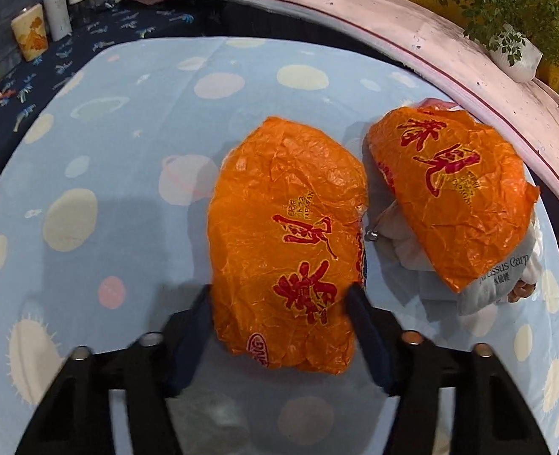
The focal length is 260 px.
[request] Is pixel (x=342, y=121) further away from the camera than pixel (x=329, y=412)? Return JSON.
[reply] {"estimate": true}
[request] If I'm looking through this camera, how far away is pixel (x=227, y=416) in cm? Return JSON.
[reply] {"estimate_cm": 10.3}
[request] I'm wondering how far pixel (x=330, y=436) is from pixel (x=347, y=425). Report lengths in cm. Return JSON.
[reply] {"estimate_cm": 1.1}
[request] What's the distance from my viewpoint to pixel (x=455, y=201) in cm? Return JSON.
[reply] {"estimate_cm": 9.9}
